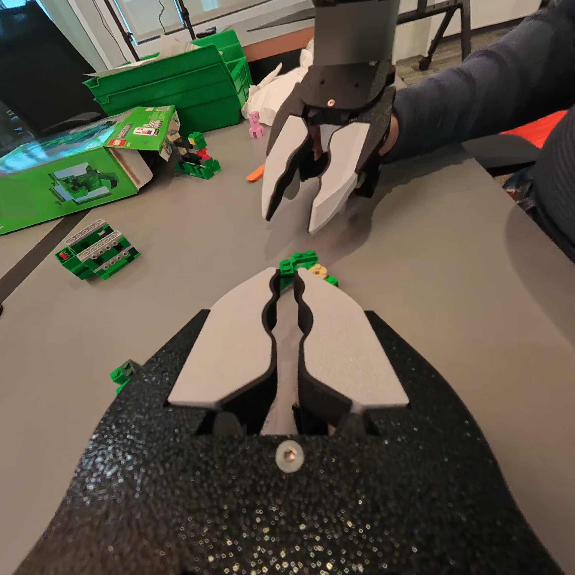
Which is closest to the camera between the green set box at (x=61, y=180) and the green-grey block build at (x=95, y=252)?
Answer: Between the green set box at (x=61, y=180) and the green-grey block build at (x=95, y=252), the one more in the foreground is the green-grey block build.
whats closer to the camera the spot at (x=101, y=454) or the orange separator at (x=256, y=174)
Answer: Measured from the camera, the closer of the spot at (x=101, y=454) and the orange separator at (x=256, y=174) is the spot at (x=101, y=454).
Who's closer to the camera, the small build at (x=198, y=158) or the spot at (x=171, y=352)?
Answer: Of the spot at (x=171, y=352) and the small build at (x=198, y=158), the one nearer the lens is the spot at (x=171, y=352).
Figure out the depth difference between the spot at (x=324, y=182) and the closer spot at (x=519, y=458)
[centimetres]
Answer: The depth of the spot at (x=324, y=182) minus the depth of the spot at (x=519, y=458) comes out to 7.4 cm.
